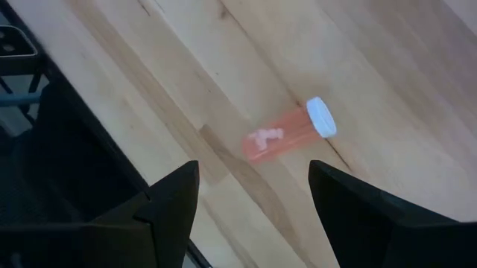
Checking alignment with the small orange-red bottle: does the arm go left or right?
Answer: Right.
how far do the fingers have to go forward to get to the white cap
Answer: ~50 mm.
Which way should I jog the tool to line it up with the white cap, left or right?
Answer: Right.
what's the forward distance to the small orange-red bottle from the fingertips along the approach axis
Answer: ~63 mm.
